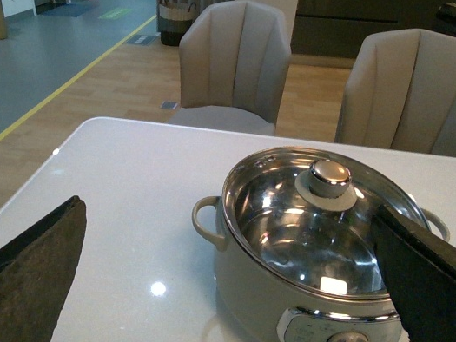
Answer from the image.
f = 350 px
Is the claw right of the lid knob @ (x=328, y=176)? Yes or no?
no
Would the gripper be moving away from the pot @ (x=267, y=307) if it traveled left? Yes or no?
yes
which way does the pot @ (x=267, y=307) move in the image to get to the lid knob @ (x=328, y=176), up or down?
up
Moving 200mm along the pointing direction, do the gripper's fingertips overshoot the pot @ (x=267, y=307)? Yes or no?
yes
